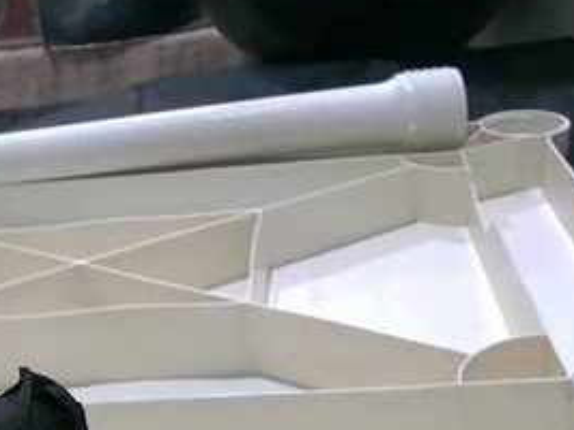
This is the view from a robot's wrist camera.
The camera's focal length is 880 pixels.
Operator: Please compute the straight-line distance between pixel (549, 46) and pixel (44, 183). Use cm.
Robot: Approx. 54 centimetres
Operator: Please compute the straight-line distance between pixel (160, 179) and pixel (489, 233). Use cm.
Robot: Approx. 19 centimetres
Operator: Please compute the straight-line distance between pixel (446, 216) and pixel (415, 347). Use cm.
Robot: Approx. 17 centimetres
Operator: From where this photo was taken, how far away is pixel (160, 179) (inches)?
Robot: Approx. 19 inches
